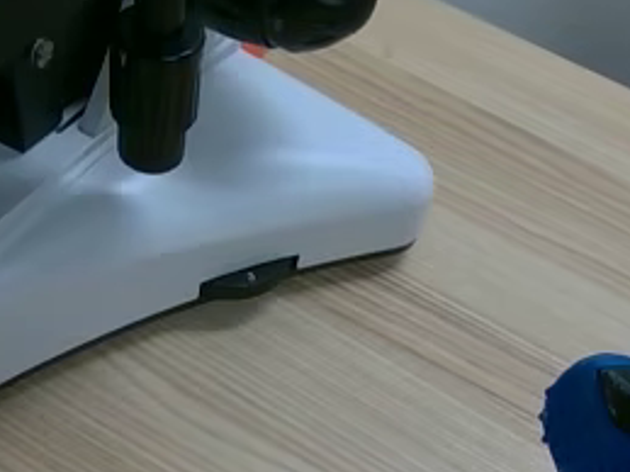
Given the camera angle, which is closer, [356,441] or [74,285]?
[74,285]

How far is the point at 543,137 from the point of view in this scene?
19.02 inches

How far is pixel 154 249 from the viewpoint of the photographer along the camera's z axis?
33.3cm

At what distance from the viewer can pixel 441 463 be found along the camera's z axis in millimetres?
353

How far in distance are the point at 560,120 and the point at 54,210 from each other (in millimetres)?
279

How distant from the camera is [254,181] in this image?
0.359m

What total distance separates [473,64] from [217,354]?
0.229m

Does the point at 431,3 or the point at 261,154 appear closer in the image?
the point at 261,154

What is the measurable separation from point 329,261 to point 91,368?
107mm

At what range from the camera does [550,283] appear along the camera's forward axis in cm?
42.1

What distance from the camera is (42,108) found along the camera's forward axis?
31.8 cm

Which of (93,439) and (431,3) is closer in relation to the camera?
(93,439)

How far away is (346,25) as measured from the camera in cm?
31.8

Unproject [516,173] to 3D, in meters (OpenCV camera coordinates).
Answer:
(0.095, -0.028, 0.462)

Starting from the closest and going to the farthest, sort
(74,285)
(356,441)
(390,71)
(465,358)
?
1. (74,285)
2. (356,441)
3. (465,358)
4. (390,71)

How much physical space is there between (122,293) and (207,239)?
0.119 ft

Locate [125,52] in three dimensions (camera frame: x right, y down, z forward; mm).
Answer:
(-54, -51, 277)

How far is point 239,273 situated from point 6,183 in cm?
9.6

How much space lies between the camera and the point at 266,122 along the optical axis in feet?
1.231

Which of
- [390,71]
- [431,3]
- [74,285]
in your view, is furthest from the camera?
[431,3]

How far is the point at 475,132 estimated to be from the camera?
476 millimetres

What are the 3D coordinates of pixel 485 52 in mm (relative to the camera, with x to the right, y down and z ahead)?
(89, -95, 520)

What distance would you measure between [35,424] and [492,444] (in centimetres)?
17.2
